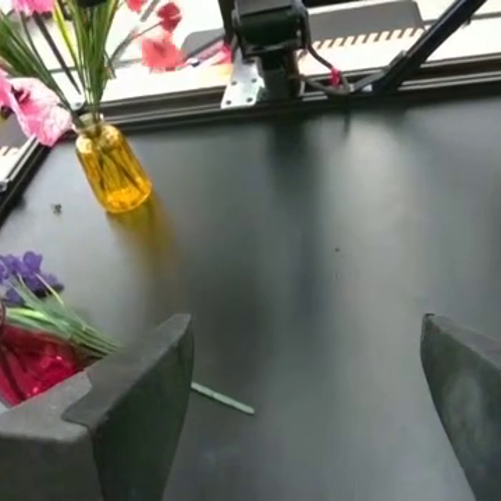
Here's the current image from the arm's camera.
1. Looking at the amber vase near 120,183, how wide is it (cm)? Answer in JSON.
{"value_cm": 5.8}
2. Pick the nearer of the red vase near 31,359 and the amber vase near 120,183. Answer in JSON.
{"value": "red vase"}
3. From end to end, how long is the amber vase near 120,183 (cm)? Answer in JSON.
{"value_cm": 11.4}
